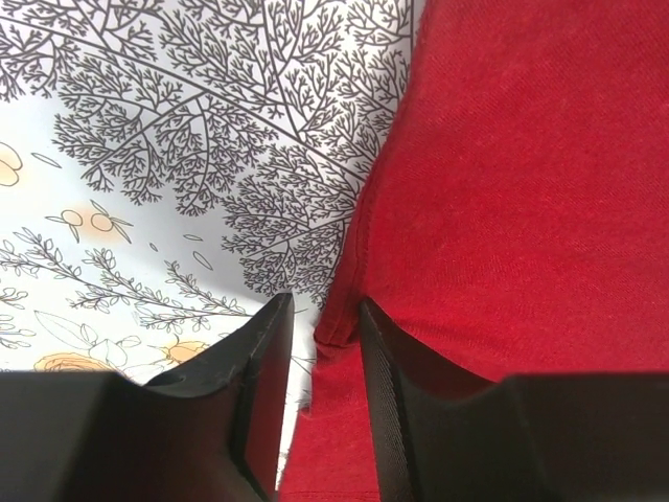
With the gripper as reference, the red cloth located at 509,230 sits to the right.
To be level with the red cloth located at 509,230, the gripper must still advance 0.013 meters.
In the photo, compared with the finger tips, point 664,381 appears lower.
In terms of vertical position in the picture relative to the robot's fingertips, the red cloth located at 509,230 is further up.
